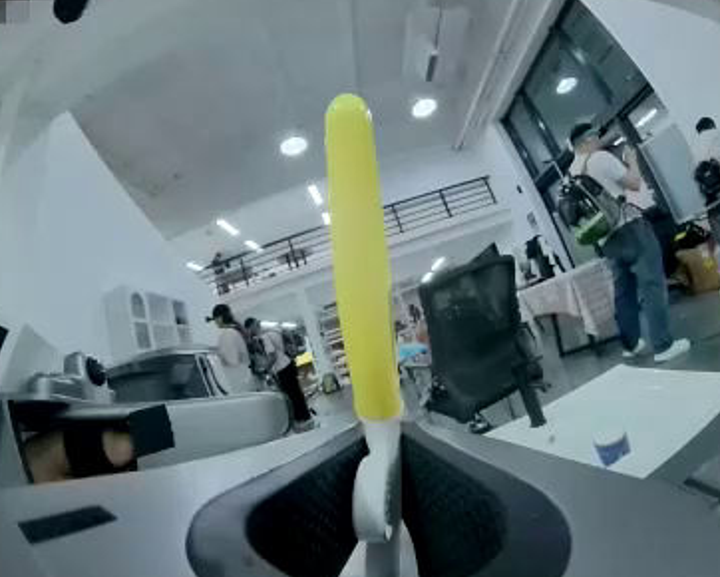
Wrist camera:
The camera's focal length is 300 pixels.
Estimate the camera's range to pixel 136,176. [cm] Answer in JSON. Answer: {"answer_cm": 503}
Which is closest to the camera between pixel 567,446 and pixel 536,124? Answer in JSON. Answer: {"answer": "pixel 567,446"}
Straight-line distance, pixel 136,176 to pixel 430,257? [cm] Answer in JSON. Answer: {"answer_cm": 621}
Checking: how far is pixel 430,257 from my camera right now? [cm] Answer in JSON. Answer: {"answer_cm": 631}
Find the depth of pixel 287,259. [cm] Answer in JSON. Answer: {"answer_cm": 647}
Give me the range from the camera to pixel 408,225. [cm] Answer in JSON. Answer: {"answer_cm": 628}
How far is pixel 295,273 from me, looking through this camera? [cm] Answer in JSON. Answer: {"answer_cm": 615}
